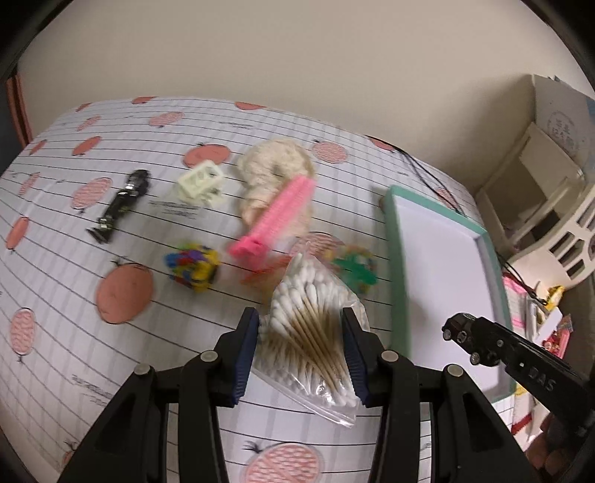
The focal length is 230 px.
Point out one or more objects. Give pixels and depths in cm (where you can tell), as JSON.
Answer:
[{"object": "pastel ring", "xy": [352, 267]}, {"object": "tablecloth", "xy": [55, 289]}, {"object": "cream scrunchie", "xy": [275, 168], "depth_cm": 25.0}]

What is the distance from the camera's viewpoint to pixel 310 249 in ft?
0.800

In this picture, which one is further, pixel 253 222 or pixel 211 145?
pixel 211 145

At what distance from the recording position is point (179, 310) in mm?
179

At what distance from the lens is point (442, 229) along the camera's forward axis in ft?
1.044

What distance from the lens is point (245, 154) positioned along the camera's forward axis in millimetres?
237

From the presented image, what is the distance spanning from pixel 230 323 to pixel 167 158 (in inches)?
10.08

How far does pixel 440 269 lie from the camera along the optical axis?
272 millimetres

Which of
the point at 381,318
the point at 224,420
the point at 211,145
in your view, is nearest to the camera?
the point at 224,420

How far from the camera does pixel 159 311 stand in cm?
17.4

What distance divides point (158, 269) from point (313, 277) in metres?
0.160

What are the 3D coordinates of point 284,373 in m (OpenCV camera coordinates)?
(-0.006, 0.062, 0.109)

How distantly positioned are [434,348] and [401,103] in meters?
0.479

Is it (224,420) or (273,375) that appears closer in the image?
(273,375)

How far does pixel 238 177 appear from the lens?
0.279 meters

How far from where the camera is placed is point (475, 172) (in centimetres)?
45.5

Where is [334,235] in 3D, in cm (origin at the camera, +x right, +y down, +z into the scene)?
(4.3, -2.4, 26.2)

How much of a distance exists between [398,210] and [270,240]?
21.0 centimetres
